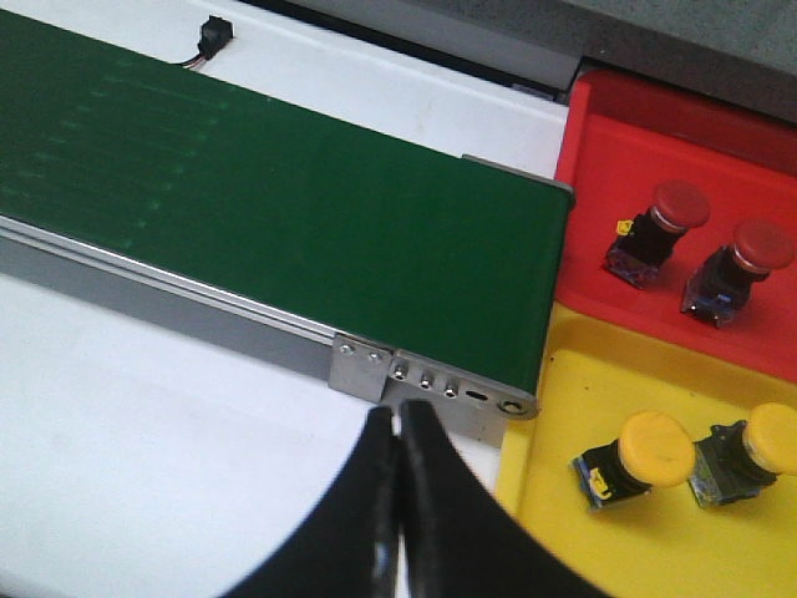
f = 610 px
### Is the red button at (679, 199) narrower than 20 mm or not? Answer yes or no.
no

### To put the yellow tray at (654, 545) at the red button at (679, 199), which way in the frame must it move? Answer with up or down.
up

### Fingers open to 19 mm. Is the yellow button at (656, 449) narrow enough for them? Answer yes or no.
no

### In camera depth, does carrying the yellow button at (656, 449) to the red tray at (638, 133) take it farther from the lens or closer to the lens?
farther

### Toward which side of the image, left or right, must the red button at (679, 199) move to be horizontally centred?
left

